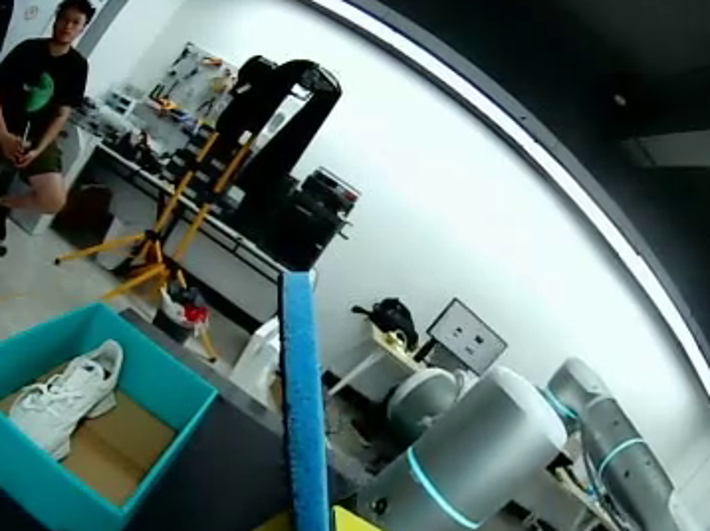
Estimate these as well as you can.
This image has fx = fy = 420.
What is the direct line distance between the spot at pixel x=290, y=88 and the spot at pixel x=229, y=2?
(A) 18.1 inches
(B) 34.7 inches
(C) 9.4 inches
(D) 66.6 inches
(D) 66.6 inches
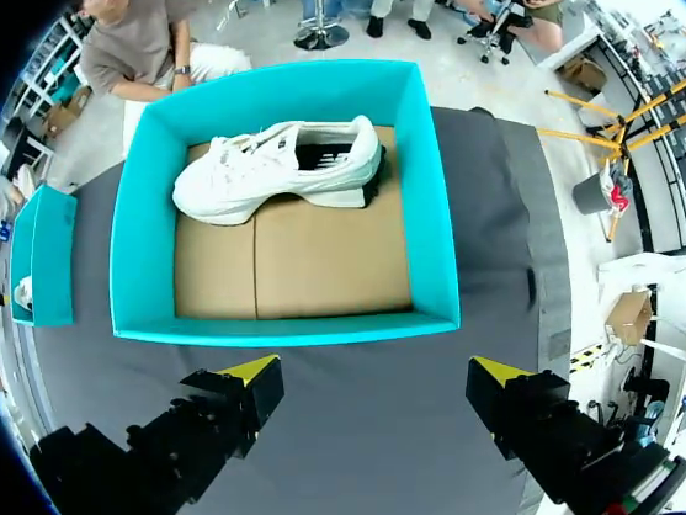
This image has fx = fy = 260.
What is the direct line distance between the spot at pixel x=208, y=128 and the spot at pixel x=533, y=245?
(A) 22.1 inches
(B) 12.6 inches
(A) 22.1 inches
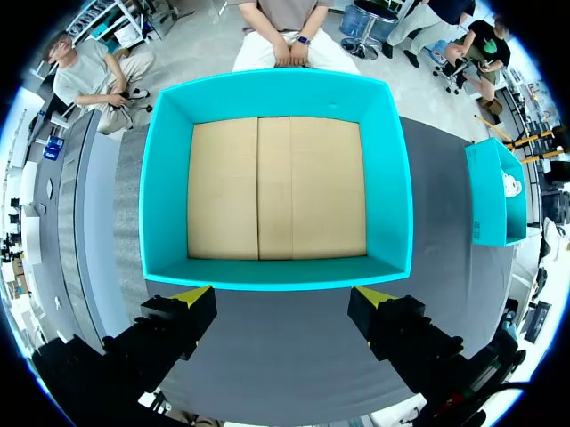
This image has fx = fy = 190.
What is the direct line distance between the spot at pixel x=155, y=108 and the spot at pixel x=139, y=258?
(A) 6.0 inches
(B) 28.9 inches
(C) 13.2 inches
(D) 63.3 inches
(C) 13.2 inches
